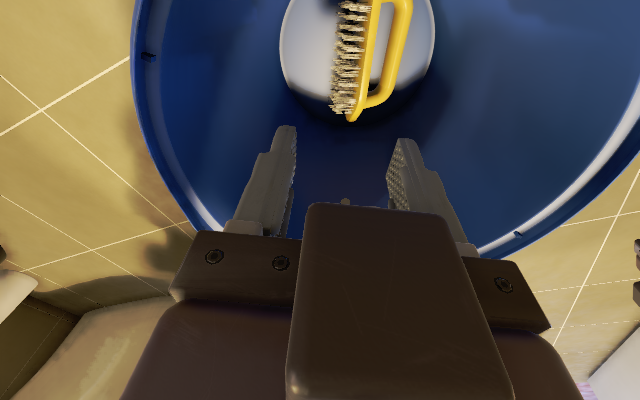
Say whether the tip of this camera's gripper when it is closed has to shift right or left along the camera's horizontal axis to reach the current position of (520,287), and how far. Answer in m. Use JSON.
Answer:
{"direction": "right", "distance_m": 0.040}

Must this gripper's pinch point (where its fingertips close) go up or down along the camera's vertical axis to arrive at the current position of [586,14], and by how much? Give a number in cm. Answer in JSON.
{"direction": "up", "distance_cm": 6.9}

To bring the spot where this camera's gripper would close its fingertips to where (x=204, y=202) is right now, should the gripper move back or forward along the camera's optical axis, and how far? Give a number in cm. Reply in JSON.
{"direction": "forward", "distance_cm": 4.5}

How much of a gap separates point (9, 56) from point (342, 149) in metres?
0.493

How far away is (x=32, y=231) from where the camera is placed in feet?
2.138

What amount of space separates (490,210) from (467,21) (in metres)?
0.182

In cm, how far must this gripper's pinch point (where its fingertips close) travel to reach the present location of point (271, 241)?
9.4

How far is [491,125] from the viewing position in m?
0.240

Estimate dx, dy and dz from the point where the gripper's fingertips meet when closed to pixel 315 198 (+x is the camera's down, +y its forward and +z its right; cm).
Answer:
(2.7, 15.2, -2.0)

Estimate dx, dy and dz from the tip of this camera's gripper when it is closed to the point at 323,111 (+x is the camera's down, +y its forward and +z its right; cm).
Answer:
(-10.9, 24.6, -0.9)

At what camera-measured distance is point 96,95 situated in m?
0.402

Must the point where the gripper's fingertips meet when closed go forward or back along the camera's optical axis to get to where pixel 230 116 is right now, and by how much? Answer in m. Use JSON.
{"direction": "forward", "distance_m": 0.080}

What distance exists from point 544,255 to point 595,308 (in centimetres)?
39.9

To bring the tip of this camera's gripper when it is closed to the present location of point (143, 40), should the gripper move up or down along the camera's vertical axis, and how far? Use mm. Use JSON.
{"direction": "up", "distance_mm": 46}

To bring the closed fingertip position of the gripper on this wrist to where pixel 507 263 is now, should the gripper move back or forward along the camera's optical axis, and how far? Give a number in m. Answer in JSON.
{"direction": "back", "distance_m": 0.079}

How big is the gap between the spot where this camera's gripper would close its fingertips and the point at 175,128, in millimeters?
108

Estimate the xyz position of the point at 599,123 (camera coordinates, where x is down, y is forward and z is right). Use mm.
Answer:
(-45, 151, 163)

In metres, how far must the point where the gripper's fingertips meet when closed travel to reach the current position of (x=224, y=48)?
0.129

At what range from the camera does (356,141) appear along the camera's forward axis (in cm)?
39.1

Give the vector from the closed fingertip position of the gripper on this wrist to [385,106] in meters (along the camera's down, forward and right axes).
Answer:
(-0.113, 0.236, 0.085)
